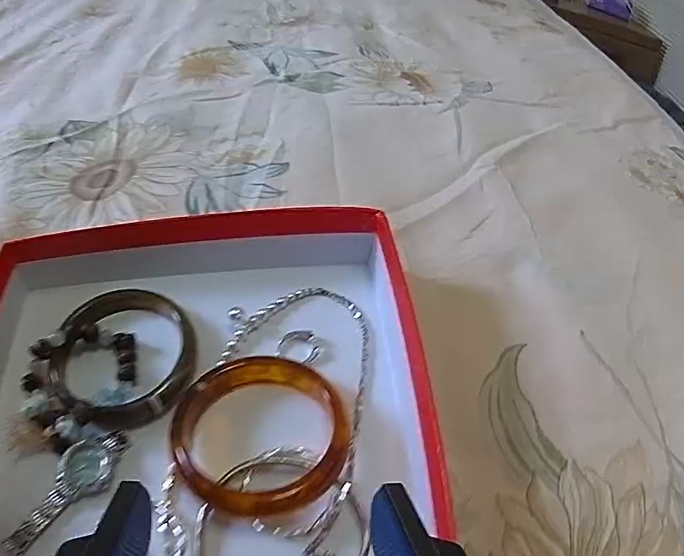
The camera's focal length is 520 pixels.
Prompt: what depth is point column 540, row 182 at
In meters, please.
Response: 0.350 meters

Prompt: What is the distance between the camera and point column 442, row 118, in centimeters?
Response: 40.7 centimeters

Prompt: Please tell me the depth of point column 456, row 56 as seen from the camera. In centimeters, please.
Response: 54.4 centimeters

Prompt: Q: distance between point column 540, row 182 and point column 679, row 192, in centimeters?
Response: 14.5 centimeters

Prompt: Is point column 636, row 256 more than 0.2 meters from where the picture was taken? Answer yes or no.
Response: yes

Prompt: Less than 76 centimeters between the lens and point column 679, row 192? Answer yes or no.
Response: yes

